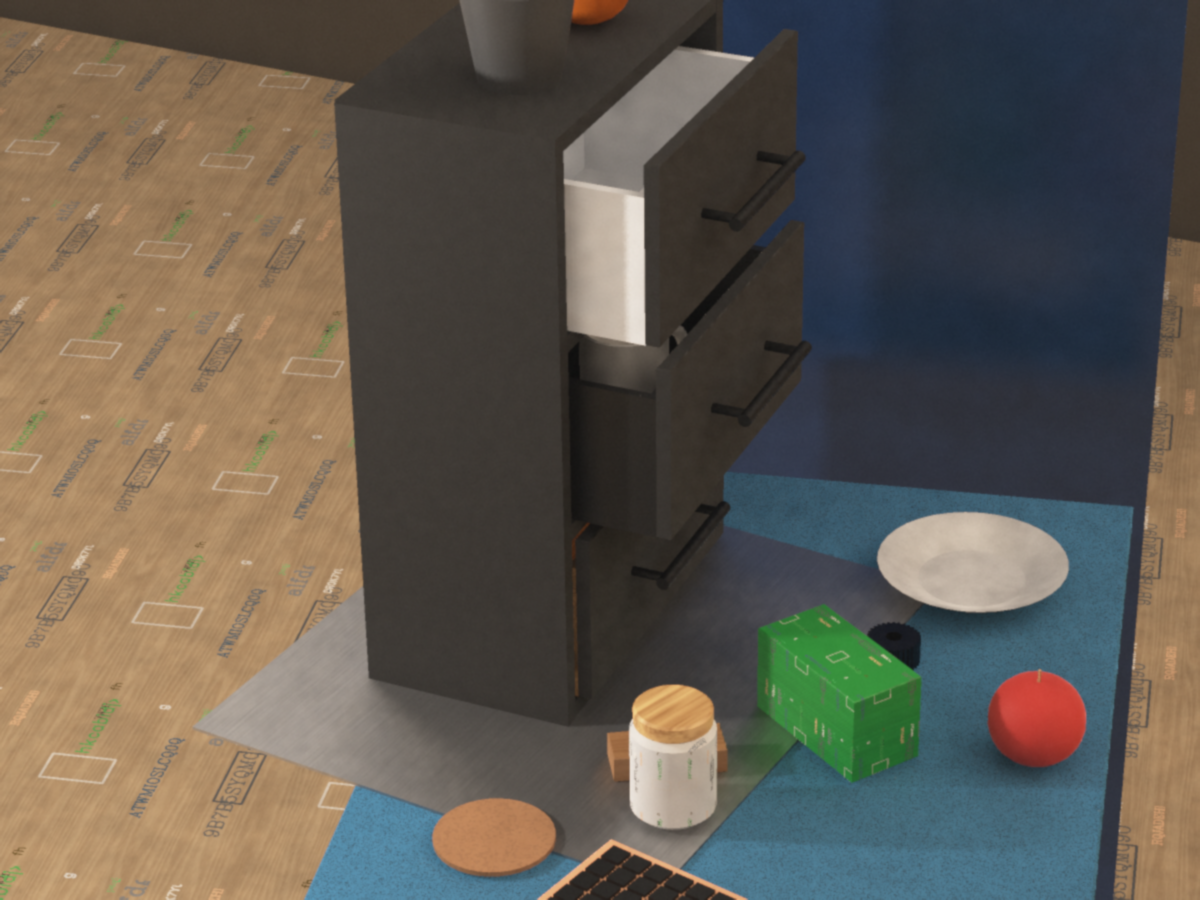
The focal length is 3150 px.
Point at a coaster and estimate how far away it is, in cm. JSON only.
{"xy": [494, 837], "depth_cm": 235.5}
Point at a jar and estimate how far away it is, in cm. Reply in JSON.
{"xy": [673, 757], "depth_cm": 232.7}
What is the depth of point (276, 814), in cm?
399.5
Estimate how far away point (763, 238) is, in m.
2.882
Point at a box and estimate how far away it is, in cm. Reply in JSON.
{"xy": [839, 692], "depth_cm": 239.2}
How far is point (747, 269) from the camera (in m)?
2.460
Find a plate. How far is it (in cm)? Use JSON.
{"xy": [973, 562], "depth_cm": 268.6}
